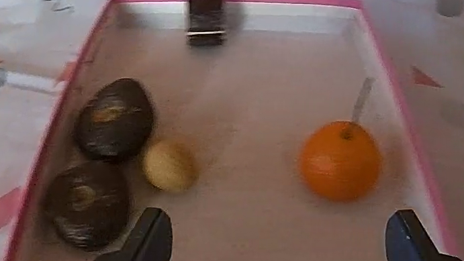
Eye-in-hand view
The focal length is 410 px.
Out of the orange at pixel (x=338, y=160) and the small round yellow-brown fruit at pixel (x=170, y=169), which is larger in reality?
the orange
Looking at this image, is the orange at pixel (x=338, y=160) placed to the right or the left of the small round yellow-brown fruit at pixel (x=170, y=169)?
right
